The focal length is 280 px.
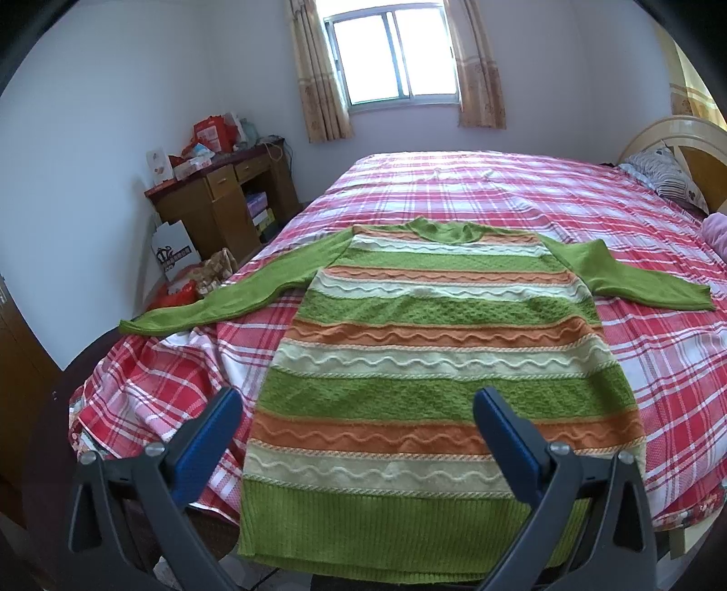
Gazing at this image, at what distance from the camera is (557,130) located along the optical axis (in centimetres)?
148.1

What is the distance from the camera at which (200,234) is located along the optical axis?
158.0 cm

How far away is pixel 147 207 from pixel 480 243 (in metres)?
2.020

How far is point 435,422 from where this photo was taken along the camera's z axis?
23.0cm

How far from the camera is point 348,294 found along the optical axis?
0.379 meters

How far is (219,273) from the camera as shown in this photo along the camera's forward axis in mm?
1536

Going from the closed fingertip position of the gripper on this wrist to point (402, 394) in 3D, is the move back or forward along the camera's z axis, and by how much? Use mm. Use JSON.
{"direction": "forward", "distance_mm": 128}

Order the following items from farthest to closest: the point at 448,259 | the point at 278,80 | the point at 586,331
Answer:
the point at 278,80
the point at 448,259
the point at 586,331

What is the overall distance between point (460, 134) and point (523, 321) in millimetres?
2213

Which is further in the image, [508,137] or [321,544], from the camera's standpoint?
[508,137]

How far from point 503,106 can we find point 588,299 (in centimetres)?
216.7

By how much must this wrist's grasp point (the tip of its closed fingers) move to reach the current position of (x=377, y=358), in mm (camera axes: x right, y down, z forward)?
(24, 17, 164)

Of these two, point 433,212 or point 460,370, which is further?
point 433,212

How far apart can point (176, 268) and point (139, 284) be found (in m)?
0.295

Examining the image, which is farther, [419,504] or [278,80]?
[278,80]

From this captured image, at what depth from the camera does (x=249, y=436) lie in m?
0.242

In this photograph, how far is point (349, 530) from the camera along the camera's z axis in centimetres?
17.8

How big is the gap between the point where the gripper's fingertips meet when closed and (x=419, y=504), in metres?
0.144

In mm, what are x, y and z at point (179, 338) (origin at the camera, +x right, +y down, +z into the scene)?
(-261, 43, 355)

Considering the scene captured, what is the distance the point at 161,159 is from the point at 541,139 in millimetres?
2862

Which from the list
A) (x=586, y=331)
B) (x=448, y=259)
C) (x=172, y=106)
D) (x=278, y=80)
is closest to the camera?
(x=586, y=331)

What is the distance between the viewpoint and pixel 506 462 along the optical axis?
74 mm

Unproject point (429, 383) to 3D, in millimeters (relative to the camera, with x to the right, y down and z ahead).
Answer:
(73, 72, 260)

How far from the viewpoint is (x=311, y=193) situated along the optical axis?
2.437m

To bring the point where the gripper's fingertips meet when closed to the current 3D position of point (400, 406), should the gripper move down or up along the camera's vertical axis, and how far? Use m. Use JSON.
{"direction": "down", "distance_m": 0.057}

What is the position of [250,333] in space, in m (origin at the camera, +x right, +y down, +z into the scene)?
(-0.142, 0.032, 0.359)

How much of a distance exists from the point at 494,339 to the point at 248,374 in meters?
0.287
